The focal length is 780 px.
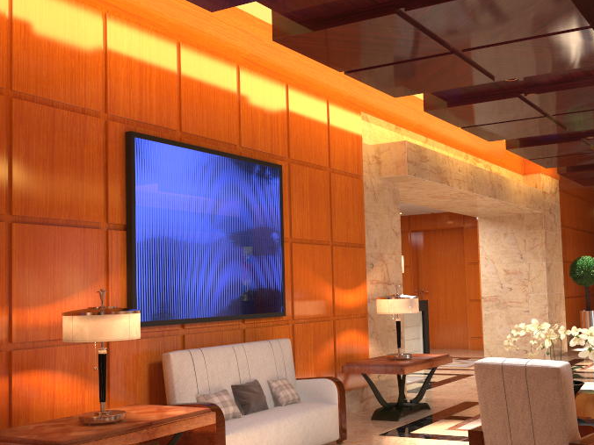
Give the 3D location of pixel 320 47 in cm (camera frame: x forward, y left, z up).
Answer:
(620, -19, 139)

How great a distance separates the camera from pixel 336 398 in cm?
681

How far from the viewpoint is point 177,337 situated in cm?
622

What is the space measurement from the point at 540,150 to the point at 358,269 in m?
3.85

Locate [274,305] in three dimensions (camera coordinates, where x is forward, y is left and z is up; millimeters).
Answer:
(7284, 206, -779)

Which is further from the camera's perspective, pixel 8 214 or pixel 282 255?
pixel 282 255

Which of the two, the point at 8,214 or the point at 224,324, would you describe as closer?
the point at 8,214

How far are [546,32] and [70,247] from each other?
12.6 ft

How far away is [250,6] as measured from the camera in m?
7.48

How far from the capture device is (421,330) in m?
14.1

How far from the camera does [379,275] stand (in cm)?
935

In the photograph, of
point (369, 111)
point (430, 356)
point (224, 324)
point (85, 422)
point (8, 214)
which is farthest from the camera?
point (369, 111)

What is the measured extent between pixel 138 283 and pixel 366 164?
4.15 meters

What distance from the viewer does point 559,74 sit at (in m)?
7.38

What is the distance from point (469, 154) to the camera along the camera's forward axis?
40.5ft

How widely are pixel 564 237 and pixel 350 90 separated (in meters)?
9.96

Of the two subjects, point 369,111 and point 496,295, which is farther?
point 496,295

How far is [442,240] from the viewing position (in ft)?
57.1

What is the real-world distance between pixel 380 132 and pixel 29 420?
588 centimetres

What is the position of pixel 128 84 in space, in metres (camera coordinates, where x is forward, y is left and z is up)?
(5.98, 1.26, 1.04)

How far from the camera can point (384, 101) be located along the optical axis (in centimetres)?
977

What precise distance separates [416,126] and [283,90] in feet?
10.8

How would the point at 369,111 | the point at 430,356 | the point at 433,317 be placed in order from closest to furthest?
1. the point at 430,356
2. the point at 369,111
3. the point at 433,317
